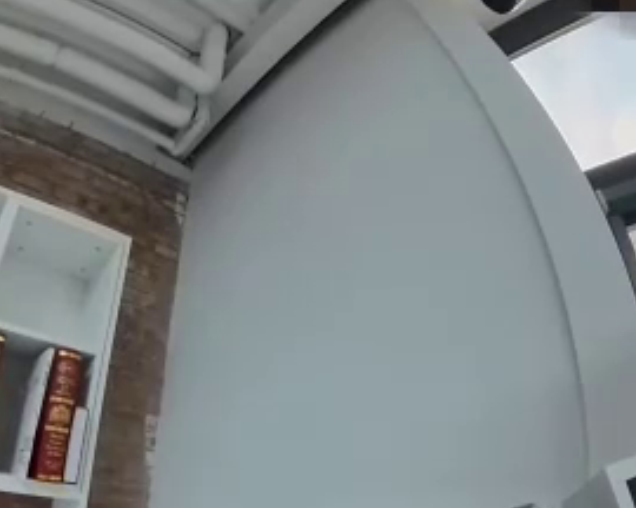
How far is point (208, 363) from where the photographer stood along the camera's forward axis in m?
0.954

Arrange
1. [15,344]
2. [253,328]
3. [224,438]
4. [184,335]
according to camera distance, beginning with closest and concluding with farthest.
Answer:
[15,344], [224,438], [253,328], [184,335]

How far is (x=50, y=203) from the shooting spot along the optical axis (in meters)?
1.003

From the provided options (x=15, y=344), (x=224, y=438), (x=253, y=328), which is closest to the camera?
(x=15, y=344)

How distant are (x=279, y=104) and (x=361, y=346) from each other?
95.6 cm

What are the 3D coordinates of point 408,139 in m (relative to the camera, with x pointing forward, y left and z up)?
(0.885, -0.207, 0.257)

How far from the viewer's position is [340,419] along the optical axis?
2.148 ft

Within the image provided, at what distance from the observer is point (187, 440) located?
852mm

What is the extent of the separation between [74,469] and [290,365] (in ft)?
1.704

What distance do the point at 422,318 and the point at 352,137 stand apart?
535 millimetres

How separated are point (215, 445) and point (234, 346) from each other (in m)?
0.273

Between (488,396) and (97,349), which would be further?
(97,349)

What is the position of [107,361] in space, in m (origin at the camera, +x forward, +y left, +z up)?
(0.649, 0.443, -0.213)

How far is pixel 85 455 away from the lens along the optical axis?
1.642 ft

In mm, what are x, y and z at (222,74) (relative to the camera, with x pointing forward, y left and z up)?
(1371, 309, 700)

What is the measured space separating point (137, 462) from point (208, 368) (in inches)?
14.99

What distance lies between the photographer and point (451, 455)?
522mm

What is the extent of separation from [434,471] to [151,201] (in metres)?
1.310

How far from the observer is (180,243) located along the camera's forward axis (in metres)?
1.368

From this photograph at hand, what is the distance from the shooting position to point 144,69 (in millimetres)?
1241

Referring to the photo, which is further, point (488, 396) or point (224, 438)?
point (224, 438)

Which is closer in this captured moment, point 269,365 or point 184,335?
point 269,365

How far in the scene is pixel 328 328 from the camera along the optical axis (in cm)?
78.0
